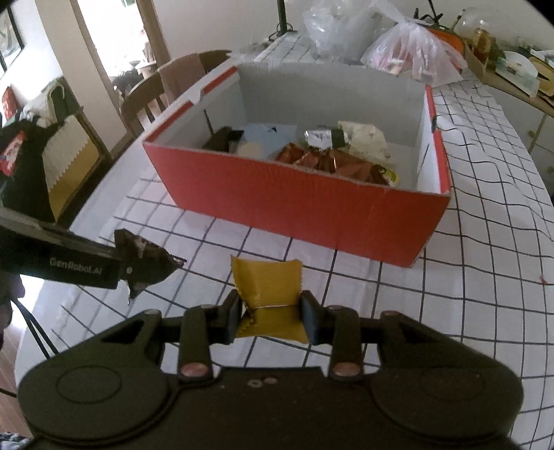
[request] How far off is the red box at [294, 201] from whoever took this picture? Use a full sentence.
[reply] Seen from the camera, the red box at [294, 201] lies at a depth of 205 mm.
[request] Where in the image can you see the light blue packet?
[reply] [267, 137]
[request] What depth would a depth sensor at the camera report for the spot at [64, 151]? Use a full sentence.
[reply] The camera sees the spot at [64, 151] at a depth of 1240 mm.
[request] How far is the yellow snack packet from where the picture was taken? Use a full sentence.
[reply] The image puts the yellow snack packet at a depth of 136 mm.
